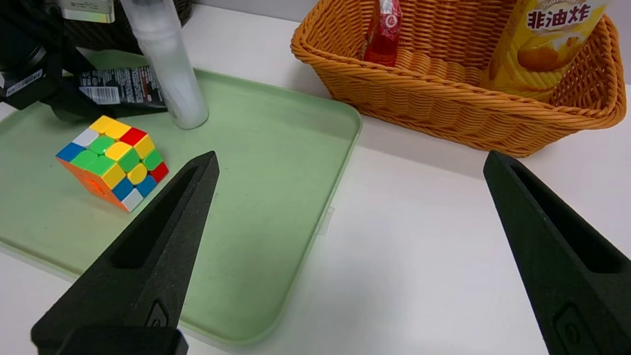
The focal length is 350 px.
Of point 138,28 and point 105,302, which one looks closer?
point 105,302

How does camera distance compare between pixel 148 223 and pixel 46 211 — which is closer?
pixel 148 223

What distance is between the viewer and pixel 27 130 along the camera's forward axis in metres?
0.406

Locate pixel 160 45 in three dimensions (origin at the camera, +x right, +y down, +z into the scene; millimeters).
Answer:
(-145, -123, 328)

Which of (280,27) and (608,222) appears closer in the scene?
(608,222)

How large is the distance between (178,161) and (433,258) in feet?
0.881

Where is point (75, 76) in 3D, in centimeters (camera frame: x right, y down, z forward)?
(-26.5, -11.1, 38.6)

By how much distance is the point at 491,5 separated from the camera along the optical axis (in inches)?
15.43

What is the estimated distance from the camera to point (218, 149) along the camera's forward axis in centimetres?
37.9

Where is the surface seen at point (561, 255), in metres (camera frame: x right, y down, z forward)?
(0.059, 0.019, 0.082)

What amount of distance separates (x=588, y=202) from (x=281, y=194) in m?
0.298

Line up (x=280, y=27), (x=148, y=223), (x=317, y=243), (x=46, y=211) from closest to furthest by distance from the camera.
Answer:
(x=148, y=223) → (x=317, y=243) → (x=46, y=211) → (x=280, y=27)

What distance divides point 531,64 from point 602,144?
0.501 ft

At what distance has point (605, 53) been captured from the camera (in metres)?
0.321

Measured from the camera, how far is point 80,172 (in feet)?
0.964

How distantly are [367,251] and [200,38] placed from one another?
40.3cm

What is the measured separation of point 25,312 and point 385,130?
36.4 centimetres

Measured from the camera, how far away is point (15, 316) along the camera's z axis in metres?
0.271

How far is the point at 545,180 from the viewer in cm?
35.0

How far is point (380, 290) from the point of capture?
0.281 meters

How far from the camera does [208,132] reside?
15.54 inches

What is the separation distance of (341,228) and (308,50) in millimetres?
169

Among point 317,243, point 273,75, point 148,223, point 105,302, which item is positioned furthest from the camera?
point 273,75
